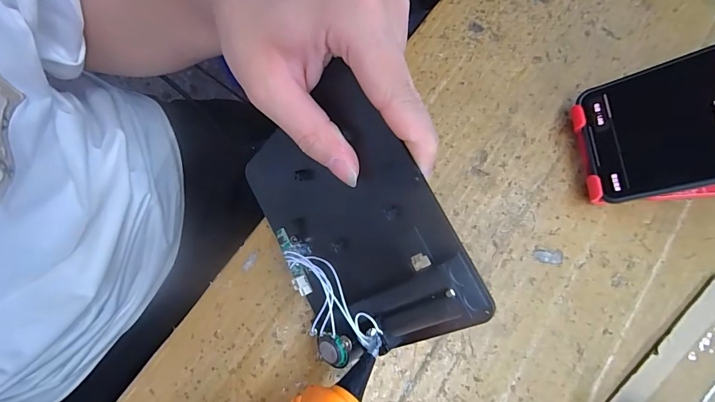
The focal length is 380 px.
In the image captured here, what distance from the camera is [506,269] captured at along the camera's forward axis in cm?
24.4

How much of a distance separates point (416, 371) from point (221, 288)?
129 millimetres

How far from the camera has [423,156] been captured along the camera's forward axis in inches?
6.34

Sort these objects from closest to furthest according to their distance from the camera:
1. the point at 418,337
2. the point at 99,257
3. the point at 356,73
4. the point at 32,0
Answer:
the point at 356,73, the point at 418,337, the point at 32,0, the point at 99,257

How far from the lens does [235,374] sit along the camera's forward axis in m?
0.223

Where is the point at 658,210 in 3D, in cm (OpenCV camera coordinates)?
(20.2, 0.7, 25.8)

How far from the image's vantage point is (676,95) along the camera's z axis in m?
0.225

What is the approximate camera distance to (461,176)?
260 millimetres

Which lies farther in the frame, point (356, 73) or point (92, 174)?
point (92, 174)

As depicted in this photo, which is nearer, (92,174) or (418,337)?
(418,337)

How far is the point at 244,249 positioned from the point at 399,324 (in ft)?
0.385

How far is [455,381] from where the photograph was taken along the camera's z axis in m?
0.224

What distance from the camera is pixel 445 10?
0.293 m

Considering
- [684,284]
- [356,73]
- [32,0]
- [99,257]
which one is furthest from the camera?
[99,257]

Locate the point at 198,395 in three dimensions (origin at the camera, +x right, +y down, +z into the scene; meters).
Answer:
(-0.093, 0.114, 0.219)

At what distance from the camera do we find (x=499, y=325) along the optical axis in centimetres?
23.4

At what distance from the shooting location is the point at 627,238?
0.251 m

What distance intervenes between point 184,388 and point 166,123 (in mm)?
304

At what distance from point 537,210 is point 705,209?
116mm

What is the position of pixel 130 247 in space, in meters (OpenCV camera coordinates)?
(-0.192, 0.040, 0.323)

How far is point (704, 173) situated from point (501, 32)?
160 mm

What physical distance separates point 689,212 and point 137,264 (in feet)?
1.403

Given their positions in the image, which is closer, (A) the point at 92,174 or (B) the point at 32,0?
(B) the point at 32,0
